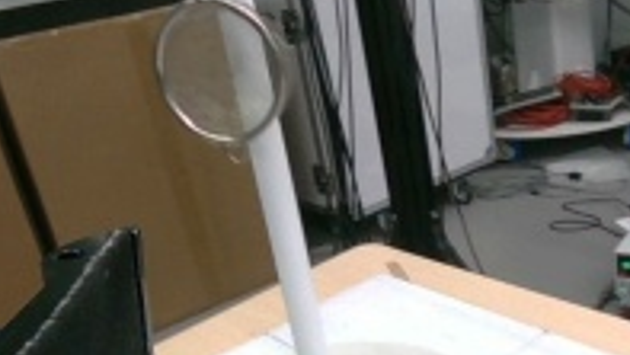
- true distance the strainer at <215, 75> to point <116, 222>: 1.78 meters
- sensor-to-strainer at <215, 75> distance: 0.35 meters
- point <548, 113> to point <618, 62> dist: 0.58 meters
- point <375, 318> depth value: 0.59 meters
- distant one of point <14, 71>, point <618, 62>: Point <618, 62>
